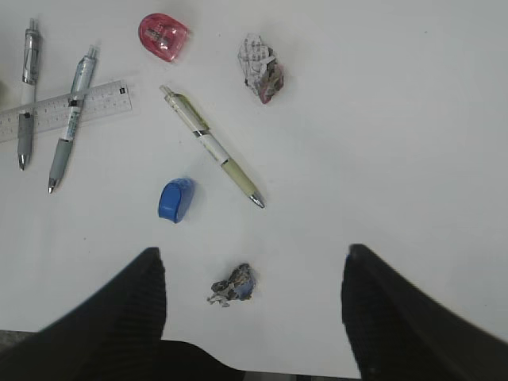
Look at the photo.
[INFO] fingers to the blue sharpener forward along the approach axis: 0.20m.
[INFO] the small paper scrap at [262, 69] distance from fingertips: 0.26m.
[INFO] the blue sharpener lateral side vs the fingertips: Left.
